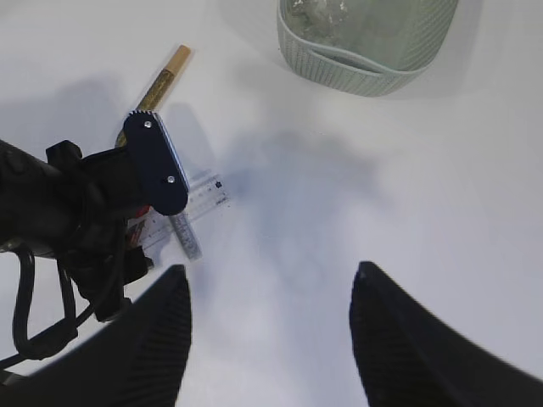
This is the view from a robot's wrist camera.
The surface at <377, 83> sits 39 cm from the camera.
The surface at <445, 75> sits 46 cm from the camera.
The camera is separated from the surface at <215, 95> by 44 cm.
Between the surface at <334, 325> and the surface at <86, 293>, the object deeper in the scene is the surface at <334, 325>.
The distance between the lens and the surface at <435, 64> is 46 cm.
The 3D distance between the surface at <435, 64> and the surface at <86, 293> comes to 41 cm.
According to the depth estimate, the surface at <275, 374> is 39 cm from the camera.
